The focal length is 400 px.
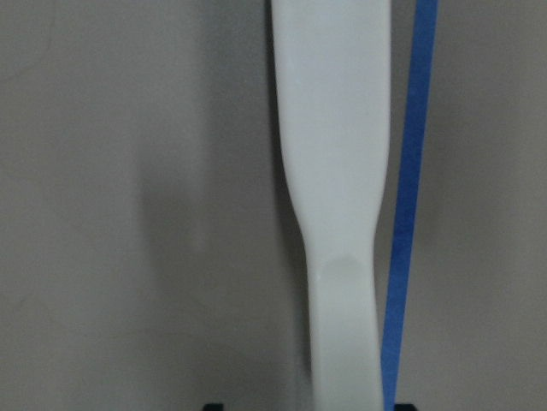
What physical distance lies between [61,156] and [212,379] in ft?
0.44

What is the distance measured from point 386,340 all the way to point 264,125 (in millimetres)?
125

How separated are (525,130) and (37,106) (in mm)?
229

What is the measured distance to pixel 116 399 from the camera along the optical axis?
20.8 cm

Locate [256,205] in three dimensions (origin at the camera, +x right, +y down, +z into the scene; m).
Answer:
(-0.009, 0.000, 0.191)

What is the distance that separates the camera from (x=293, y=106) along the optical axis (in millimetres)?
156

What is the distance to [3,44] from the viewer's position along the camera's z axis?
0.18 m

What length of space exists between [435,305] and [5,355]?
223 millimetres

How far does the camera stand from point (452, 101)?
184 millimetres

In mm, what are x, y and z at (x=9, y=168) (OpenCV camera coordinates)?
(-127, -17, 189)

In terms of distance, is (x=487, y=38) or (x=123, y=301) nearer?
(x=487, y=38)

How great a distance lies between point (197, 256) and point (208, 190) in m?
0.03

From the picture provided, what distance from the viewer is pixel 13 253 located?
0.20m

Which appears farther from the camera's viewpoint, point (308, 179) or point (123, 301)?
point (123, 301)

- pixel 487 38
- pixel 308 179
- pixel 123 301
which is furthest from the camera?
pixel 123 301

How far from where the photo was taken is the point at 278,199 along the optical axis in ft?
0.63

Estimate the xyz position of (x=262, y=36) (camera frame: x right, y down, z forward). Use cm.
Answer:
(-0.5, -7.6, 17.8)

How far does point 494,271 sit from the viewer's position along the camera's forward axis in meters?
0.20

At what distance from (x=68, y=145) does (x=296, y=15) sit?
12.0 centimetres

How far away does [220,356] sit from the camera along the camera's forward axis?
0.669ft

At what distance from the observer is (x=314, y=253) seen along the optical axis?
0.17 m

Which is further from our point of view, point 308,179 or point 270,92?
point 270,92

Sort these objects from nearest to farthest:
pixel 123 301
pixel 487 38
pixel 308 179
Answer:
pixel 308 179 < pixel 487 38 < pixel 123 301
